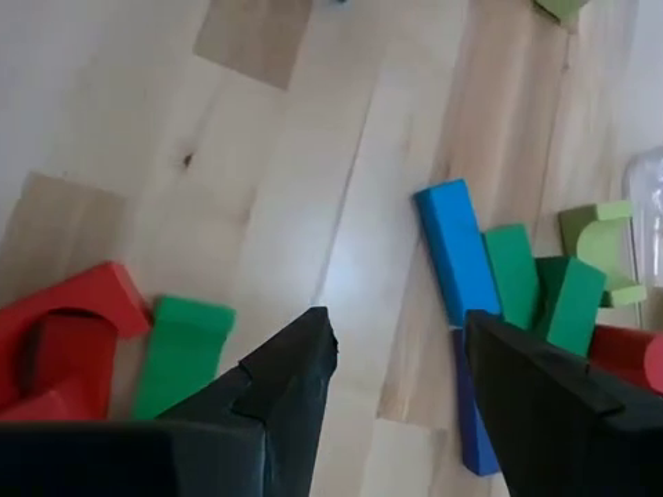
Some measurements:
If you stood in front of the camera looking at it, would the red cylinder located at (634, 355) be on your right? no
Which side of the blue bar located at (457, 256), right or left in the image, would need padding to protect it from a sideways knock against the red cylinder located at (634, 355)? right
